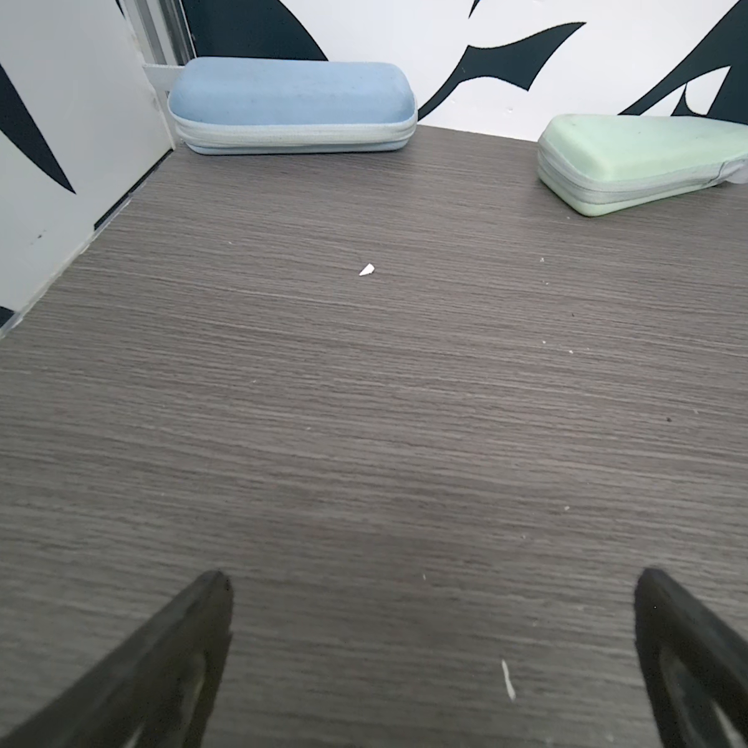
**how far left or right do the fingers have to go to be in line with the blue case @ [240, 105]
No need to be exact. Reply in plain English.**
Maybe 5 in to the left.

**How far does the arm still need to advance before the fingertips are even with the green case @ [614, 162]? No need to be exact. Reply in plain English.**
Estimated 10 in.

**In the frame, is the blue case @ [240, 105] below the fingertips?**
No.

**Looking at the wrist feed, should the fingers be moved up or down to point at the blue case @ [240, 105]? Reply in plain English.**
The answer is up.

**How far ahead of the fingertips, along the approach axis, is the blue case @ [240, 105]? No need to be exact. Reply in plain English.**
About 12 in along the axis.

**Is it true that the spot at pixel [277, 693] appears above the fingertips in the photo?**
No.

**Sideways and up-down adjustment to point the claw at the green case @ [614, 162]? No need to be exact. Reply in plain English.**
6 in to the right and 3 in up should do it.

